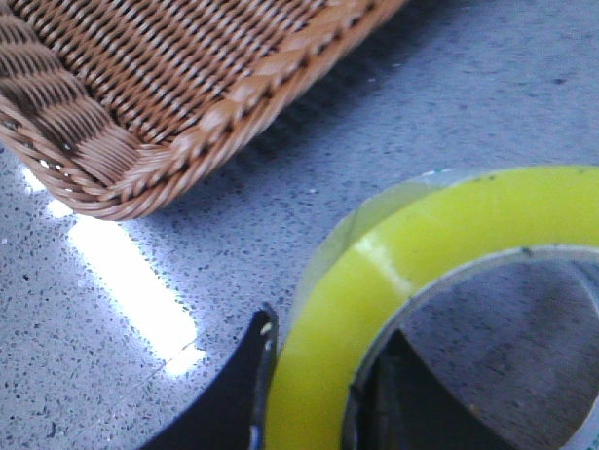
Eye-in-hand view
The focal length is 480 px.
In this picture, how far from the camera is the spot at column 309, row 429, in mm? Digits only.
Answer:
87
Please tell me the depth of the spot at column 246, row 297 as seen from the camera. In mm, please. Digits only.
Answer:
255
Judge whether the spot at column 16, row 403 lies more than 310 mm away from the camera. (Y/N)
Answer:
N
